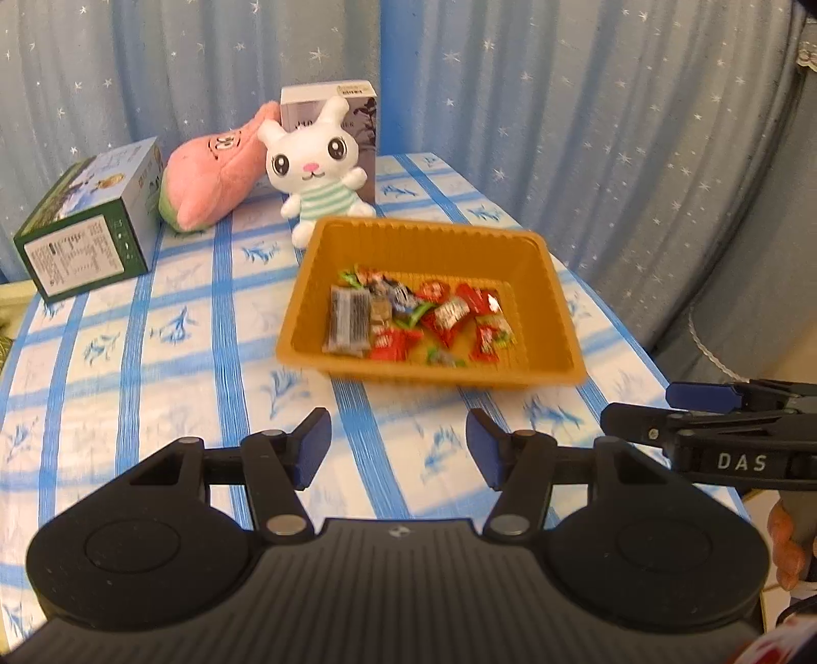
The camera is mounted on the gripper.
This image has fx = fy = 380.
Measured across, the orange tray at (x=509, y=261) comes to 27.1 cm.
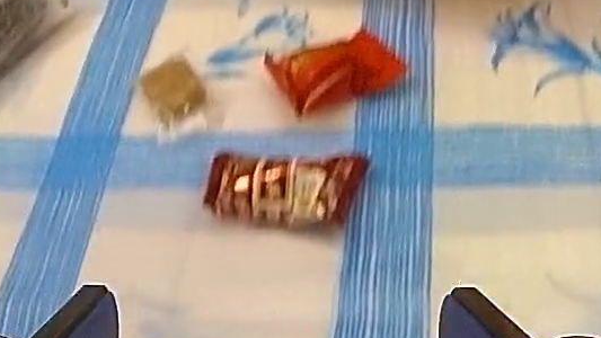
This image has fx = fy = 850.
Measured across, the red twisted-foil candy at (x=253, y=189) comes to 2.2 cm.
